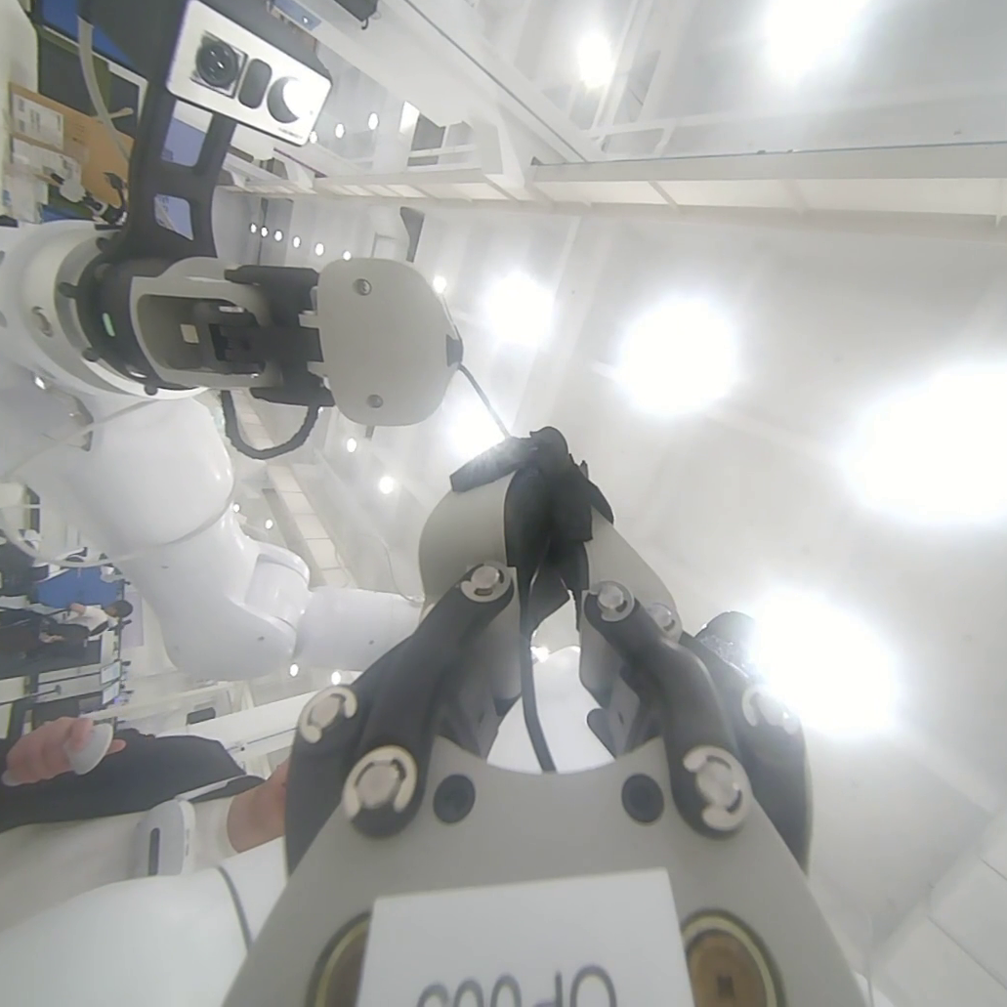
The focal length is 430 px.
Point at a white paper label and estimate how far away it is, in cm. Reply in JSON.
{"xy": [603, 941], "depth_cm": 5.0}
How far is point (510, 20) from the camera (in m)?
4.697
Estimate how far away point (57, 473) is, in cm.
27.0
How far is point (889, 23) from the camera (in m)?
3.133
